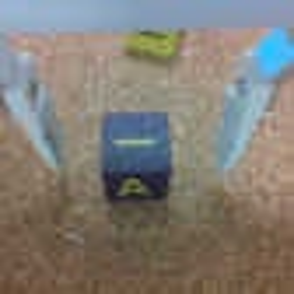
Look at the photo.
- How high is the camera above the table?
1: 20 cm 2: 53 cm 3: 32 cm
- 1
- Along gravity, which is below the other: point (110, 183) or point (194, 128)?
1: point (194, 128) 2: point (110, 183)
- 1
